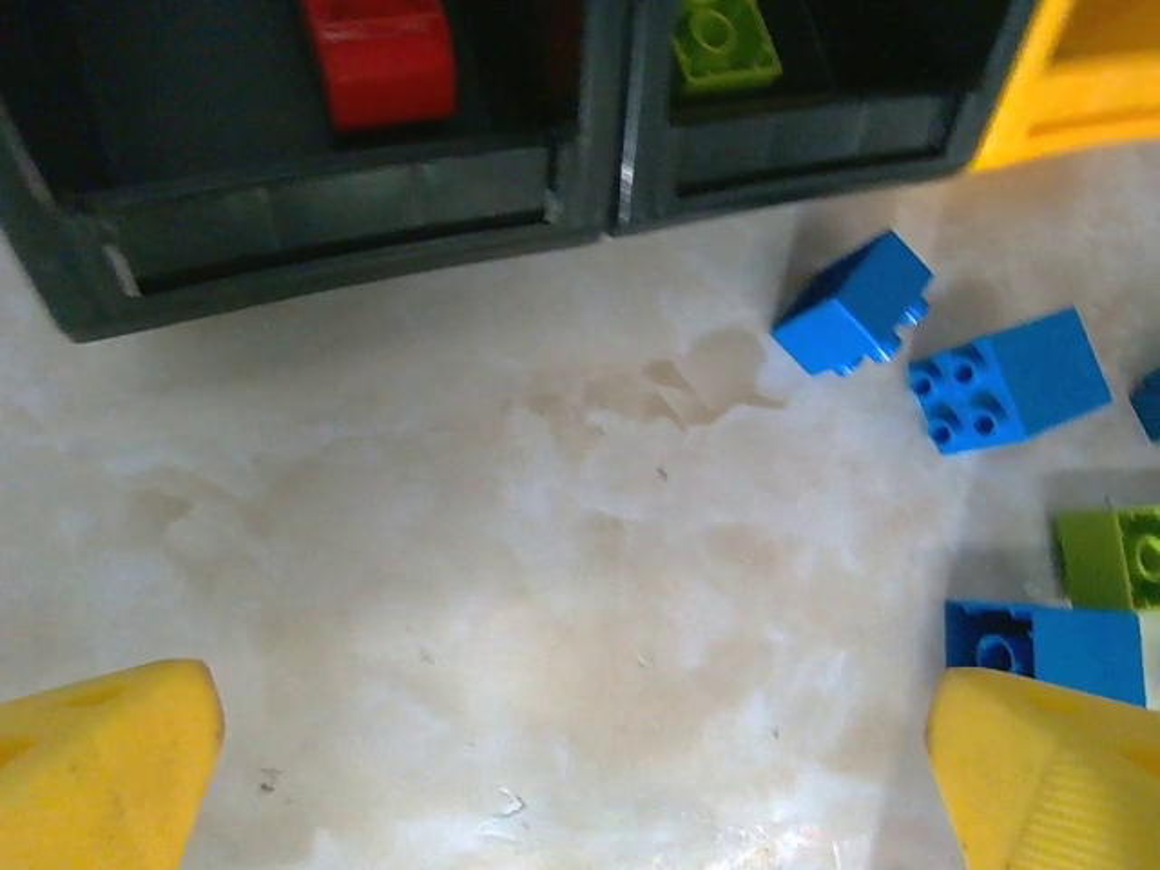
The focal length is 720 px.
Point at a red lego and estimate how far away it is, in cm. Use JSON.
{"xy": [377, 62], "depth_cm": 17.0}
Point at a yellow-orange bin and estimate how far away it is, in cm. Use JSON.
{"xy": [1088, 82], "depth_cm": 21.4}
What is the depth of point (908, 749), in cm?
20.7
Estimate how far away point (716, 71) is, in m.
0.200
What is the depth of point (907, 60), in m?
0.214
